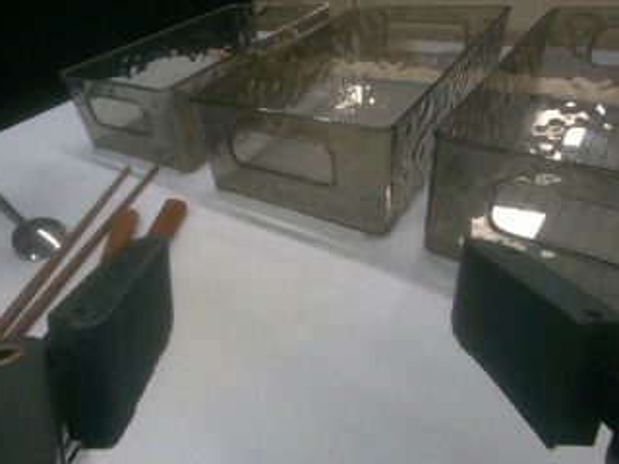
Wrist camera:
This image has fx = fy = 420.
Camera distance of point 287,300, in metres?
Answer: 0.241 m
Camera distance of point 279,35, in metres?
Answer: 0.408 m
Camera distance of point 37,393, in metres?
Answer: 0.052 m
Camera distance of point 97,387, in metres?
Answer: 0.063 m
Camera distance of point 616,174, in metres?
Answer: 0.175 m
